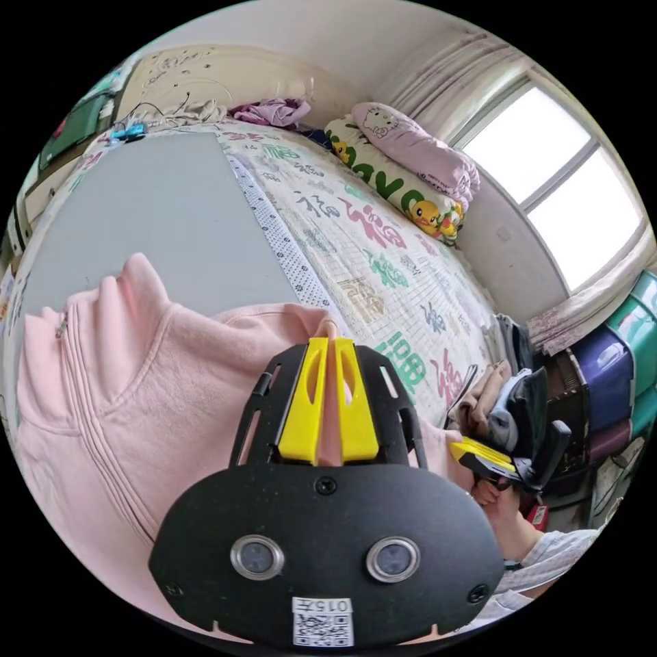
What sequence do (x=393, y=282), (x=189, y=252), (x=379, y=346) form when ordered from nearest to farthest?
1. (x=189, y=252)
2. (x=379, y=346)
3. (x=393, y=282)

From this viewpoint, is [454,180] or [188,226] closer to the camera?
[188,226]

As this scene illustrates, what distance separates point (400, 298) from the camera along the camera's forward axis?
0.375 metres

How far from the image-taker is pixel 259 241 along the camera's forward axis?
265mm

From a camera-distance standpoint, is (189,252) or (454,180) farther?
(454,180)

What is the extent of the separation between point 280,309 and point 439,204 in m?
0.922

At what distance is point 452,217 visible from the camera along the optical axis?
30.31 inches

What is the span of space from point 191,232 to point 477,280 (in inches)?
57.16

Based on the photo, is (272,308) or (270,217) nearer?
(272,308)

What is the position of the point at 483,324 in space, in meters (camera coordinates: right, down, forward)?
(0.633, -0.040, 0.661)

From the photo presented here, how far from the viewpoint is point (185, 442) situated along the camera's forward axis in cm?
11.7

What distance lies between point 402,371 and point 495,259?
1.414 meters

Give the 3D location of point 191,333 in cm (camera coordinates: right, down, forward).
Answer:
(-12.3, 0.0, 14.2)

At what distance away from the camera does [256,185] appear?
1.136 feet

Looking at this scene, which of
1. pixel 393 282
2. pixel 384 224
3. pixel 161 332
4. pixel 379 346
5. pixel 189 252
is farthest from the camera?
pixel 384 224

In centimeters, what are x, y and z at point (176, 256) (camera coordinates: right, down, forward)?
(-19.8, -9.7, 18.5)

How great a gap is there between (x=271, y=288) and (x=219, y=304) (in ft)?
0.229

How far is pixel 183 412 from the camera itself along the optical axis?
0.126 m

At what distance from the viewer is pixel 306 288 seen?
265 millimetres

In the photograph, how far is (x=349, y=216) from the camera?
1.509 feet

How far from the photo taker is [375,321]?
305mm

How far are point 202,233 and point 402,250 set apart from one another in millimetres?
512

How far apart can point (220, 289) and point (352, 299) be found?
0.193 m
